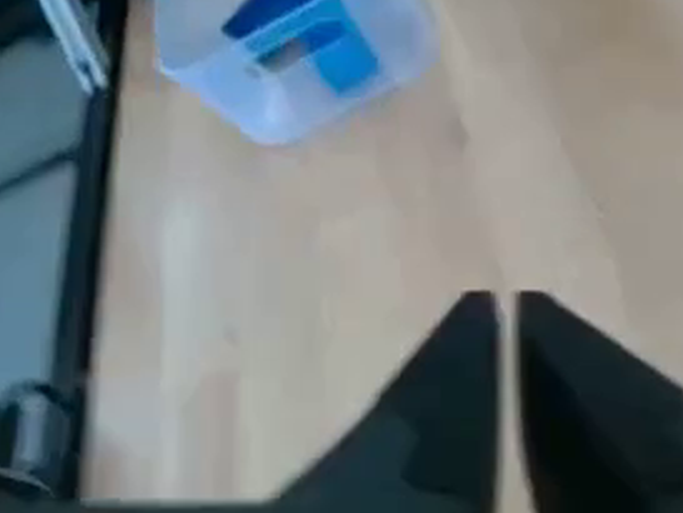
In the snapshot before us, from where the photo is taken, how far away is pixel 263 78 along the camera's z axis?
0.42 m

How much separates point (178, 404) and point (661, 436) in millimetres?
375

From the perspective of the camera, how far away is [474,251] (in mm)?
371

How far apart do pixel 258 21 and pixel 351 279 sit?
0.20 meters

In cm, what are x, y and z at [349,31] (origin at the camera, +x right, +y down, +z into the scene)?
(0.5, -11.5, 40.6)

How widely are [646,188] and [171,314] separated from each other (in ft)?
0.84

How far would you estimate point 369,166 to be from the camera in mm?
429

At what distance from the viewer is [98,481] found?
42.5 centimetres

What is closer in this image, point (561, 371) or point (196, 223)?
point (561, 371)

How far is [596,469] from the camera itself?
0.222ft

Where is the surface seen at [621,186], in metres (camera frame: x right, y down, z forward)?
(0.125, -0.031, 0.346)

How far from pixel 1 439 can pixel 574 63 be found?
33.6 centimetres

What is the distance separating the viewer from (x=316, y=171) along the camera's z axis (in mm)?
447

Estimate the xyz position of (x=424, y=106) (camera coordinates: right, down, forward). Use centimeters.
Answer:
(4.5, -8.1, 42.8)

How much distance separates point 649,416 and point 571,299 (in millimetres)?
277

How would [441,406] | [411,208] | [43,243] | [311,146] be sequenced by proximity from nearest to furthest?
[441,406], [411,208], [311,146], [43,243]

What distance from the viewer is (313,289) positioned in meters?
0.41

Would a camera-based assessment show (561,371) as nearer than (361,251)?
Yes

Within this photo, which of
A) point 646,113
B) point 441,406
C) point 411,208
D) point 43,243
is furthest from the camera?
point 43,243

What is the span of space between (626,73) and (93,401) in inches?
12.68

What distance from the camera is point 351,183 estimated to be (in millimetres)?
429

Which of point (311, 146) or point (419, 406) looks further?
point (311, 146)

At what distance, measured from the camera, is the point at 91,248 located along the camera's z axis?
513mm
